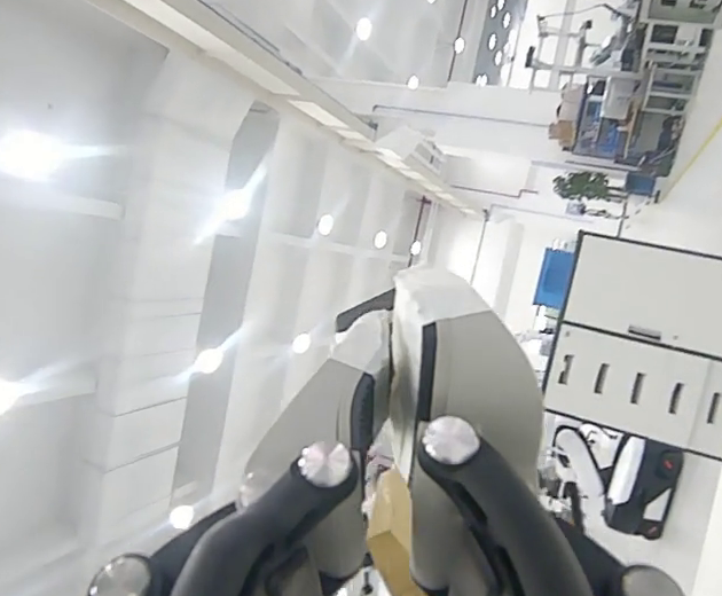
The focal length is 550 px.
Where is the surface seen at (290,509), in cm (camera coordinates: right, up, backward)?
(-1.1, -3.5, -9.0)

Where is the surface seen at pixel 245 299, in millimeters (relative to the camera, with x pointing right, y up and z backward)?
(-1154, -22, -5608)

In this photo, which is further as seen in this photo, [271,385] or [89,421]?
[271,385]

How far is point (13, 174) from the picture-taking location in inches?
132.01

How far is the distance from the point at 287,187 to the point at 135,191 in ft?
6.452

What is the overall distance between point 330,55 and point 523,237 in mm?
3512

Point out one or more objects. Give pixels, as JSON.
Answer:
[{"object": "key", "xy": [394, 536]}]

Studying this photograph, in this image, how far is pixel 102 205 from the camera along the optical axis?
3.987m

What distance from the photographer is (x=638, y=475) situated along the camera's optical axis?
323.2 cm

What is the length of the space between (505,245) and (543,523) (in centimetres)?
783.9

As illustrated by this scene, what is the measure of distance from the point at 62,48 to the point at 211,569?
432.3cm

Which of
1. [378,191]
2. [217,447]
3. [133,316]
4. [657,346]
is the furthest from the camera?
[378,191]

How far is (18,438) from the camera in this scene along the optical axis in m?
3.921

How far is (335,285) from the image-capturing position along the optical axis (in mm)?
7199

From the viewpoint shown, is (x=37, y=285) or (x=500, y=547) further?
(x=37, y=285)

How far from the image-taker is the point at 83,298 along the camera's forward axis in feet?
13.586

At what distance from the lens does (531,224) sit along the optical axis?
293.84 inches

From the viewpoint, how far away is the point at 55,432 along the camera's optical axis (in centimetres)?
420.5
